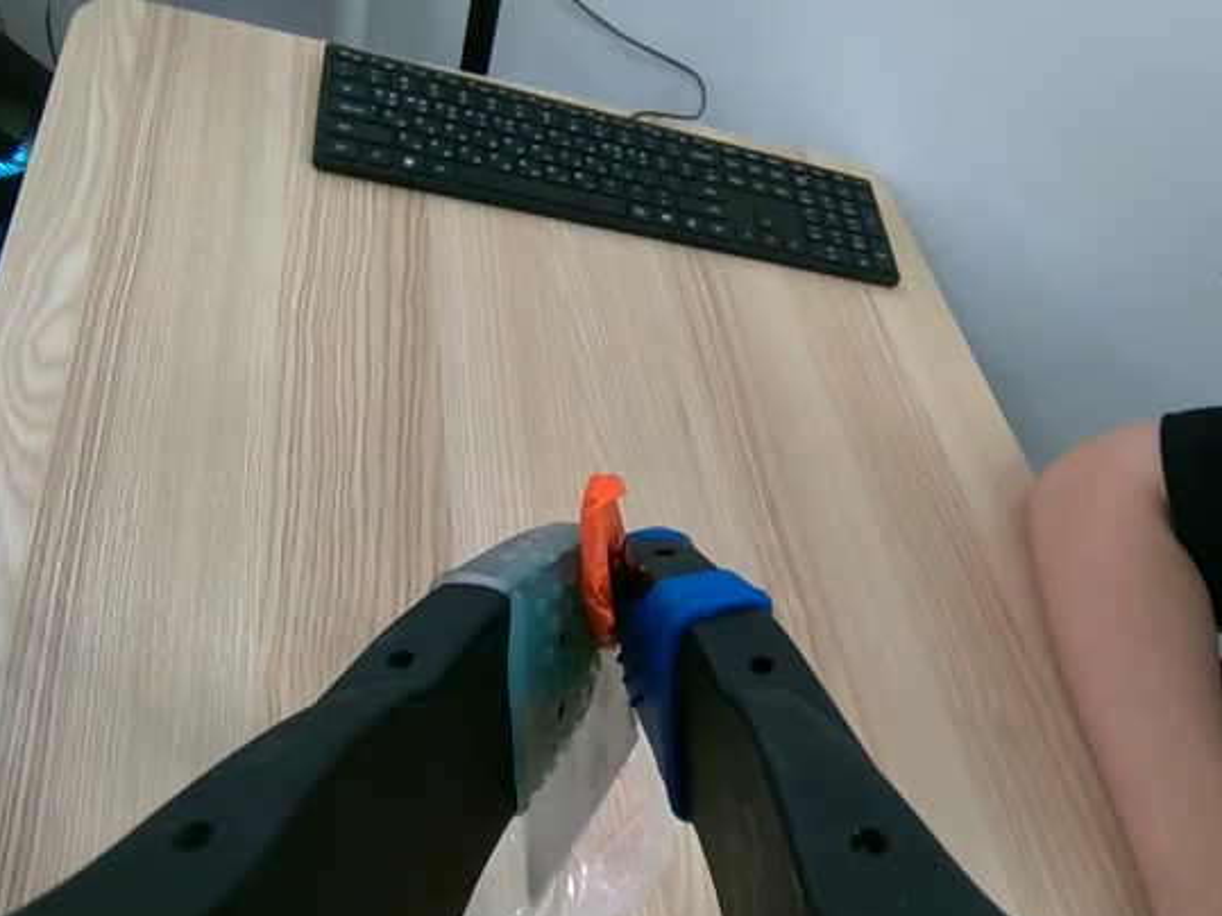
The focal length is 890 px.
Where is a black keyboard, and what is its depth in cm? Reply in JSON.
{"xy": [601, 159], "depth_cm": 60.8}
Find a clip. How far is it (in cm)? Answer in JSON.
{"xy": [601, 556], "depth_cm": 12.7}
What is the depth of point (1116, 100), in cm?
64.2
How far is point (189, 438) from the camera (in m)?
0.40
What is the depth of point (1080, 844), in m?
0.44
